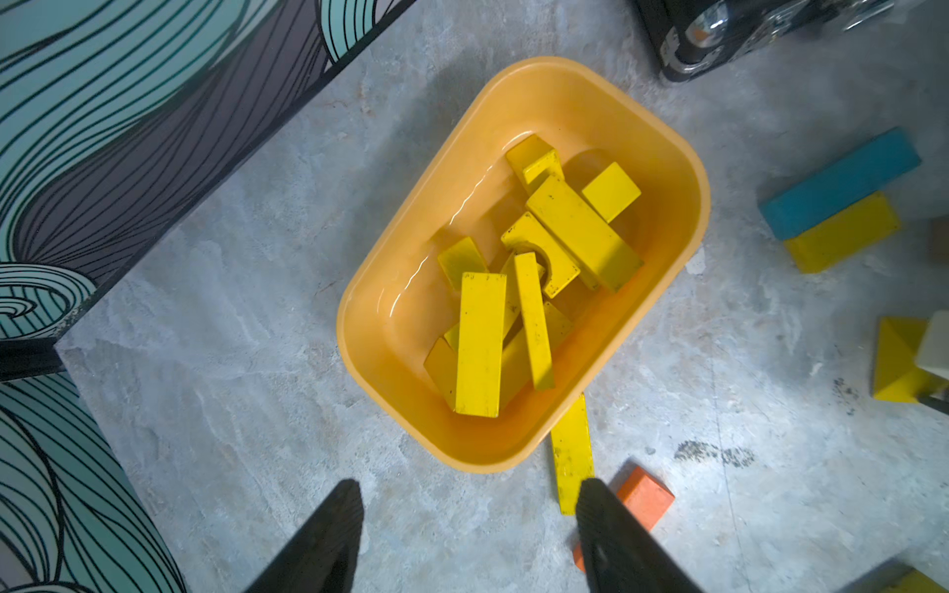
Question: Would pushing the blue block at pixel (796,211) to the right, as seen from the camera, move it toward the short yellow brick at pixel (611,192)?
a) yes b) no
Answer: b)

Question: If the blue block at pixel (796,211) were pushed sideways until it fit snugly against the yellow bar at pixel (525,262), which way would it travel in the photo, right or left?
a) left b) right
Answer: a)

